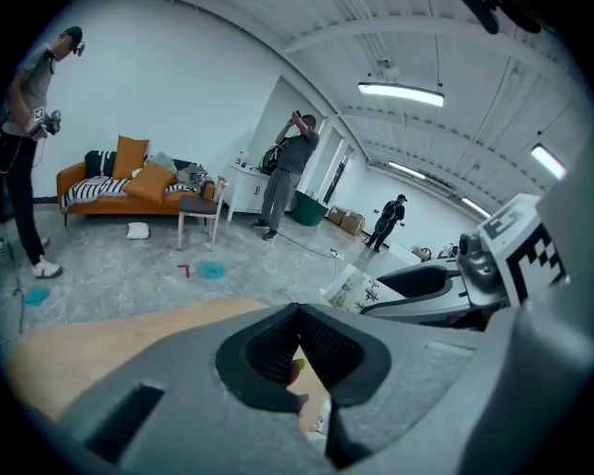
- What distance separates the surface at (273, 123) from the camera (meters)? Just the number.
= 2.0
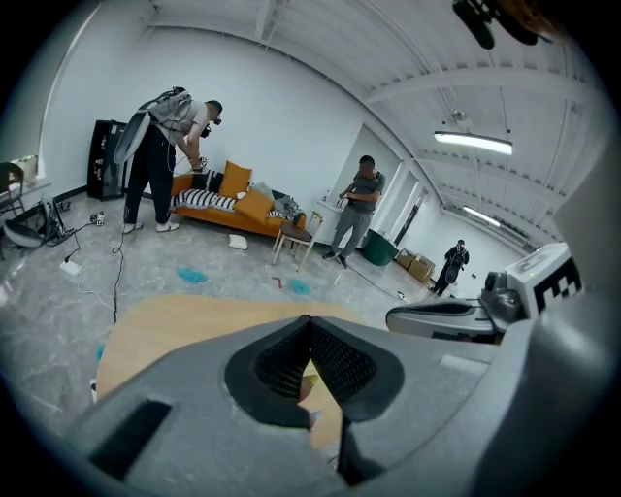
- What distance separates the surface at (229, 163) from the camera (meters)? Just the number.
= 1.7
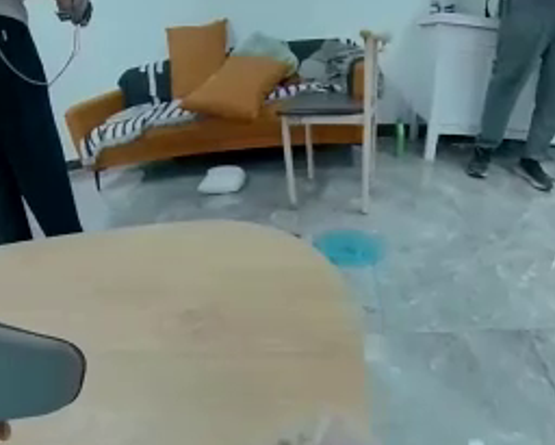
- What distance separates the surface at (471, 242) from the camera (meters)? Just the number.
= 1.1
